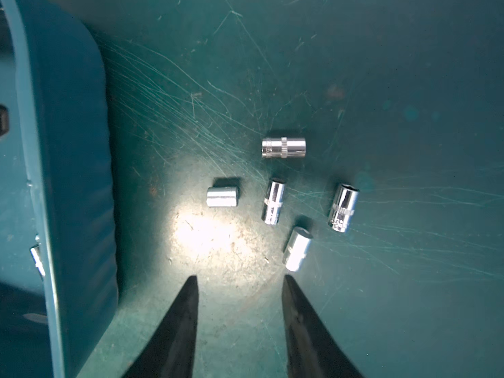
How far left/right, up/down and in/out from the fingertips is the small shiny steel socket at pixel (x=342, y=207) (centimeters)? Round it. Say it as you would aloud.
right by six centimetres, up by one centimetre and forward by five centimetres

